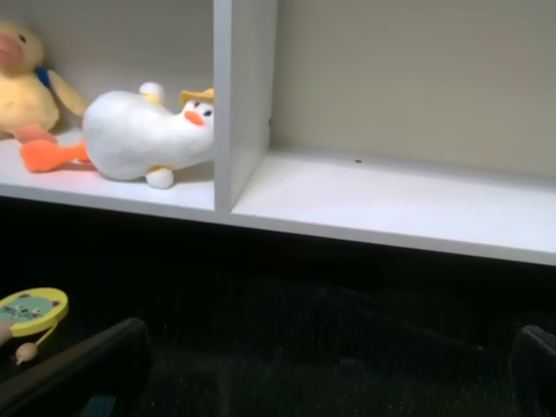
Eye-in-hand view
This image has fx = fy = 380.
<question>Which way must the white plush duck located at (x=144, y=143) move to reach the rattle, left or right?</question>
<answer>left</answer>
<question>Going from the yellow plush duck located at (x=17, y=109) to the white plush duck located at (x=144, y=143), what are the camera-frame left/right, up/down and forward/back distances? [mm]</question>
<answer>153 millimeters right, 44 millimeters down, 54 millimeters back</answer>
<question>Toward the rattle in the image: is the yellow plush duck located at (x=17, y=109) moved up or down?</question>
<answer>down</answer>
